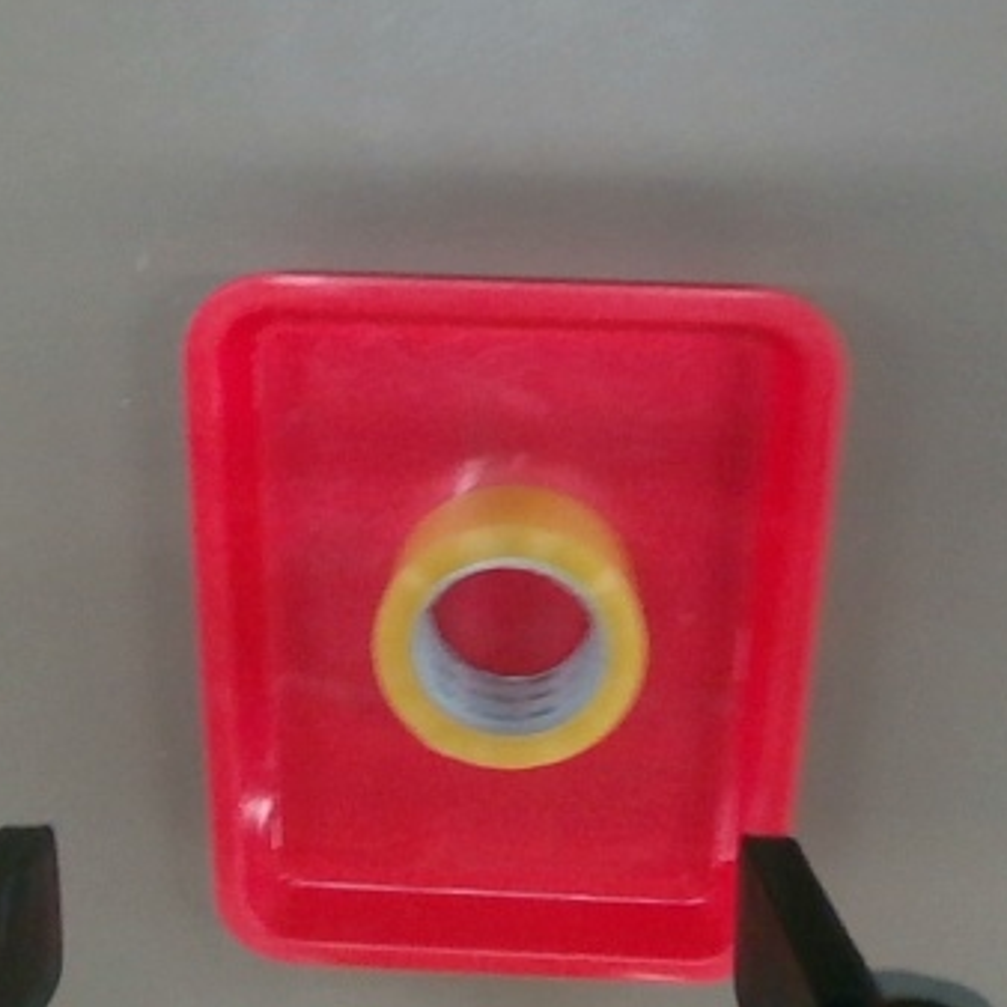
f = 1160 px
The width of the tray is 27 centimetres.
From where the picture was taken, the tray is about 53 centimetres away.
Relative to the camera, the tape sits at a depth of 53 centimetres.
